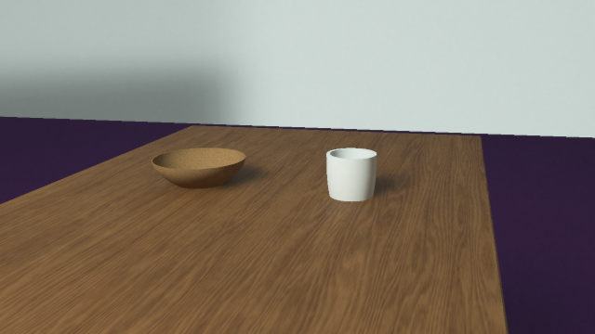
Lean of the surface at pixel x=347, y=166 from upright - 1°
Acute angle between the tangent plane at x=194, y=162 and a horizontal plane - 45°
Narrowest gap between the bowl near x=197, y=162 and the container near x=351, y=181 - 12.9 cm
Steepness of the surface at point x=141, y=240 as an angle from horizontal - 0°
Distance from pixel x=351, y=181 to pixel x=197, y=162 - 28.0 cm
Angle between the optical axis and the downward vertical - 76°
